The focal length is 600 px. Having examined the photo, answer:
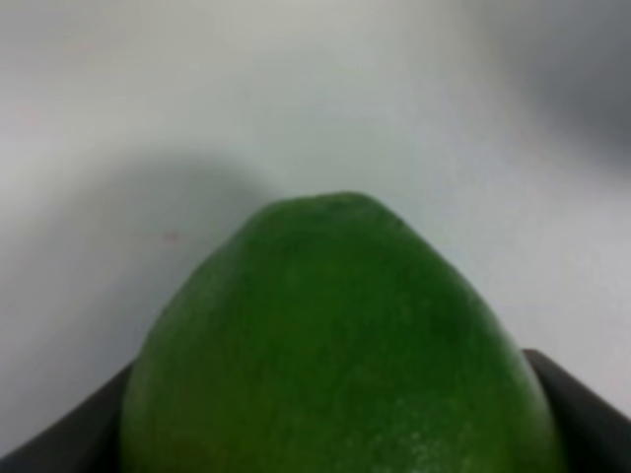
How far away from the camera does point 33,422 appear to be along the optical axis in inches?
4.66

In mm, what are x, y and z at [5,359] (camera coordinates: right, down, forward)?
(-60, 23, 115)

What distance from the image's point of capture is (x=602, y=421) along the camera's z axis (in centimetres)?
9.1

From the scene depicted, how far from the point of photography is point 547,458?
0.083m

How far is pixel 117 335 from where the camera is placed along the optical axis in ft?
0.380

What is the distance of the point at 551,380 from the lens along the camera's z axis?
0.104m

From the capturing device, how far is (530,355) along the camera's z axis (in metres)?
0.117

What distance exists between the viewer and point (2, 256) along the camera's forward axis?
0.364 ft

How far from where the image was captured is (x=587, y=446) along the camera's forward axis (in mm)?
88

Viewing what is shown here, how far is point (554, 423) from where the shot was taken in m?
0.094
